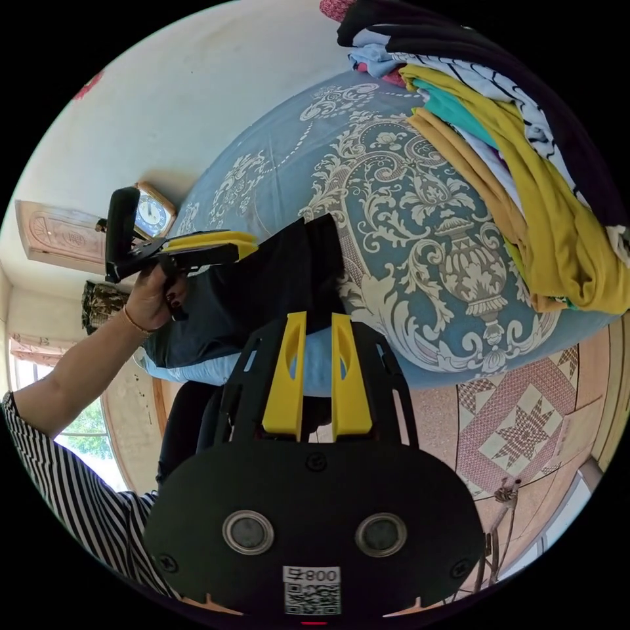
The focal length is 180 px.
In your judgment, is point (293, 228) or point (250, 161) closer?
point (293, 228)

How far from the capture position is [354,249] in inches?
6.69

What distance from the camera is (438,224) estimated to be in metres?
0.129

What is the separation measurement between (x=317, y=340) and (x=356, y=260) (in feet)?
0.276

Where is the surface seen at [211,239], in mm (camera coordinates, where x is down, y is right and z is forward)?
(-90, -118, 175)

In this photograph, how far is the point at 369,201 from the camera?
0.167 m

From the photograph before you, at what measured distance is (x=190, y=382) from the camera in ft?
1.134

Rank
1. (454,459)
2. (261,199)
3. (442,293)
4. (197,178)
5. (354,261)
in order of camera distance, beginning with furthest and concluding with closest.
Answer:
(197,178) → (454,459) → (261,199) → (354,261) → (442,293)

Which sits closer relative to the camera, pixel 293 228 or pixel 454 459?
pixel 293 228

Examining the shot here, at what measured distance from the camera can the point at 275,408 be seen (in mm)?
65

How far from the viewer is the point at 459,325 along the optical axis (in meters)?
0.115

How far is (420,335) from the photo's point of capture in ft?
0.427

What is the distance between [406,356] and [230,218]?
0.386 metres

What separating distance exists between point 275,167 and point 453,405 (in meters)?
0.750

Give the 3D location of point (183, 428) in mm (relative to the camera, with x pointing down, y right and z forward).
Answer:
(214, -267, 272)

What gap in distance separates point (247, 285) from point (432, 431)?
652mm

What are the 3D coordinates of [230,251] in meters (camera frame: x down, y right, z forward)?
(-0.074, -0.094, 0.178)

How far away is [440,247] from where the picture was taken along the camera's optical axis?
12.8 cm

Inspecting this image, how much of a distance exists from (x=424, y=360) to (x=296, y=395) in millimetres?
110

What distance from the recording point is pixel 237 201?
319 mm

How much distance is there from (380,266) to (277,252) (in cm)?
12.4

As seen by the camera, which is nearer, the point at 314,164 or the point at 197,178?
the point at 314,164

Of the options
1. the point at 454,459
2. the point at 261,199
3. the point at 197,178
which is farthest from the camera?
the point at 197,178
